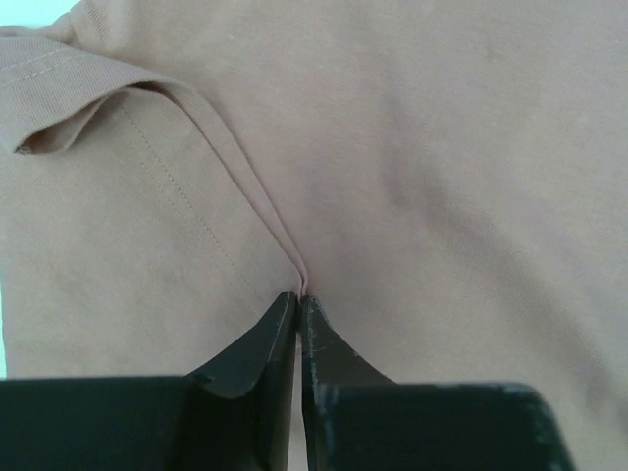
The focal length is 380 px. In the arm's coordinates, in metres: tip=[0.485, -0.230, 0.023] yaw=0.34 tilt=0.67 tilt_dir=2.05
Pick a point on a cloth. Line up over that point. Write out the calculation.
Cloth: pixel (408, 162)
Going straight down, the gripper lands at: (301, 296)
Error right in the picture: about 0.040 m
Error up in the picture: about 0.054 m
Picture right, in the arm's axes = (cos(yaw), sin(yaw)) = (cos(0.34), sin(0.34)) = (0.943, 0.333)
Picture up, in the arm's axes = (-sin(yaw), cos(yaw)) = (-0.333, 0.943)
Move = error right * picture right + error up * picture up = 0.040 * (0.943, 0.333) + 0.054 * (-0.333, 0.943) = (0.020, 0.064) m
Target = tip + move = (0.485, -0.230) + (0.020, 0.064) = (0.505, -0.166) m
Distance to move = sqrt(0.020^2 + 0.064^2) = 0.067 m
Lined up to begin with (within 0.02 m)? 0.067 >= 0.02, so no
